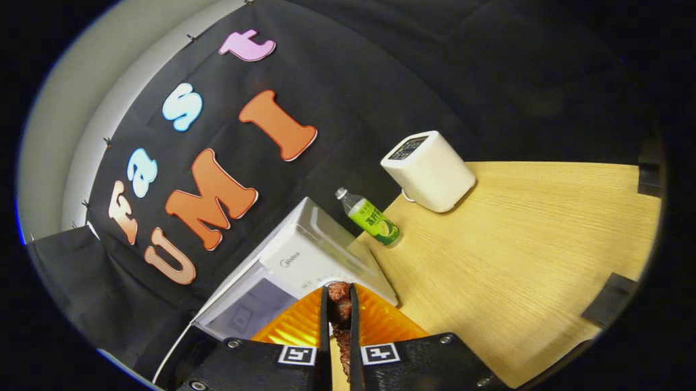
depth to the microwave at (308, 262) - 28.1 cm.
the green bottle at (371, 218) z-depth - 48.3 cm.
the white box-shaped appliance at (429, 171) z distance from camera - 39.0 cm.
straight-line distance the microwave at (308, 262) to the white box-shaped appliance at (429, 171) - 28.2 cm.
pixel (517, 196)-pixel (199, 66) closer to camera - Pixel (517, 196).
